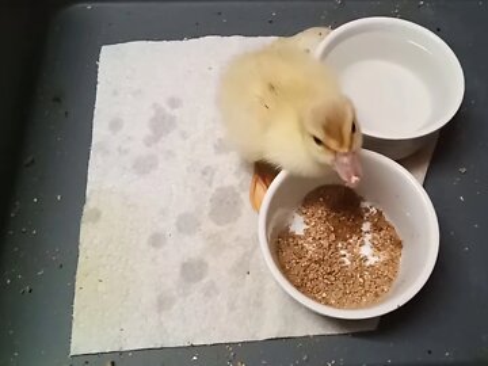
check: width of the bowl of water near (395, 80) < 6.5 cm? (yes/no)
No.
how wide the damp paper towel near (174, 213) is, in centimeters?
Something like 23.9 cm.
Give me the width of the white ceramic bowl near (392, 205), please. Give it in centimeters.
Looks like 11.8 cm.
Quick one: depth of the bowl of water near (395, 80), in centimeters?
84.7 cm.
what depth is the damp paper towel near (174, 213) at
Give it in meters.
Around 0.809 m.
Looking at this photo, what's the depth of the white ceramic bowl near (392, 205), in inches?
30.9 in or so.
